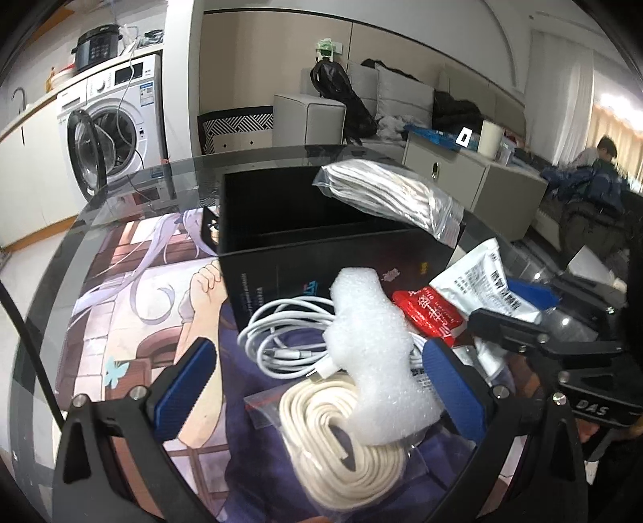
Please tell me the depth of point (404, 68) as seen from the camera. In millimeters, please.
Estimated at 1417 millimeters.
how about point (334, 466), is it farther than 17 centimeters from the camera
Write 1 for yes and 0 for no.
0
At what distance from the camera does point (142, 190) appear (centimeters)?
33.8 centimeters from the camera.
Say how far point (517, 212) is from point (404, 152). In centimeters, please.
59.4 centimeters or so.
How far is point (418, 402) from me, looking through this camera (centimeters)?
Close to 9.3 centimeters.
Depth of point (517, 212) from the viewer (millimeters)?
About 838 millimeters from the camera.
